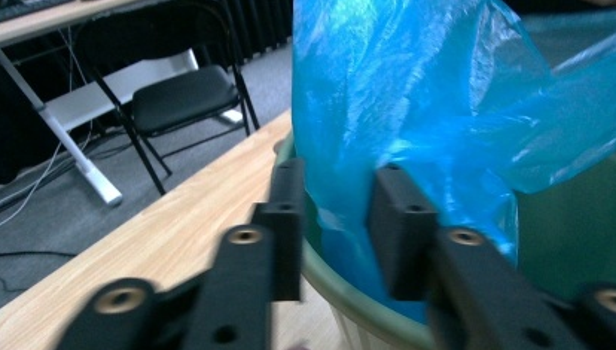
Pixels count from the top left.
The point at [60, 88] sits 1632 mm from the camera.
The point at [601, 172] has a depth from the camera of 204 mm.
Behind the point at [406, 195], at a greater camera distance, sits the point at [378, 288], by 30 mm.
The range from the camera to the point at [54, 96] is 1628 mm.
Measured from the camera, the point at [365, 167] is 113 mm away.
